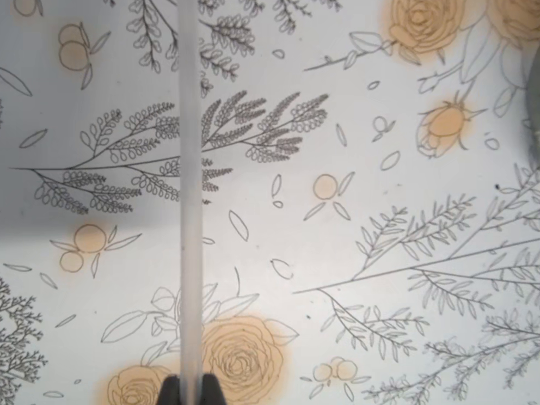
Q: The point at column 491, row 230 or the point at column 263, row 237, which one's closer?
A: The point at column 263, row 237.
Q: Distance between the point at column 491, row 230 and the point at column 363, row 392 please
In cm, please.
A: 8.2 cm.
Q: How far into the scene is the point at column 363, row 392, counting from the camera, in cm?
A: 17.7 cm.
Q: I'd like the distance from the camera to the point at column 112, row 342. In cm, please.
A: 13.8 cm.
